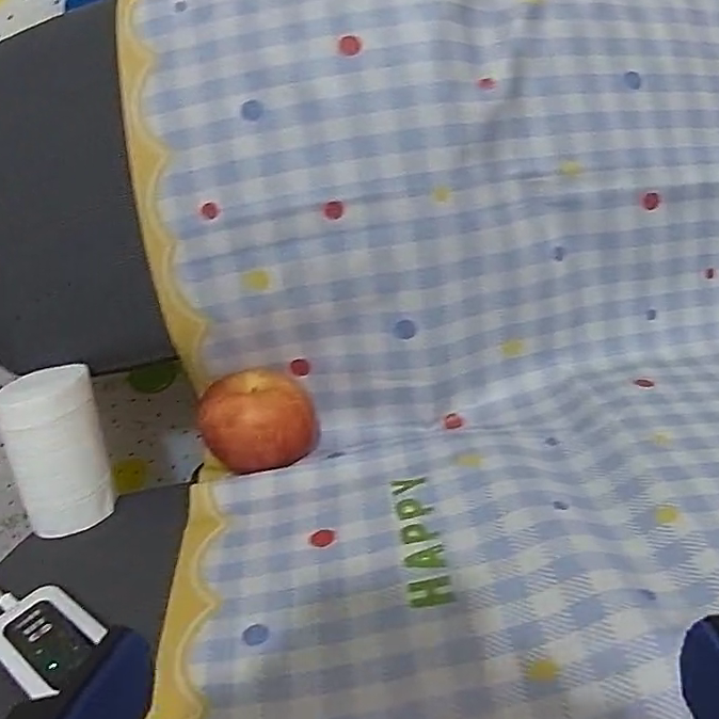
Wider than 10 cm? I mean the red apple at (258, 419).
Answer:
No.
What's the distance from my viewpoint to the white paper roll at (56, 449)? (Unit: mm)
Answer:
393 mm.
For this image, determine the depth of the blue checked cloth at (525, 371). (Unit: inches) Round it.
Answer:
20 in.
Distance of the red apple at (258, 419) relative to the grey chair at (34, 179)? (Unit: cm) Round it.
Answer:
24 cm.
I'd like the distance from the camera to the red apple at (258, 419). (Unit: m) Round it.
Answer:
0.43 m.
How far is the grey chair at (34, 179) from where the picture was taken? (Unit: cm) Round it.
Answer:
37 cm.
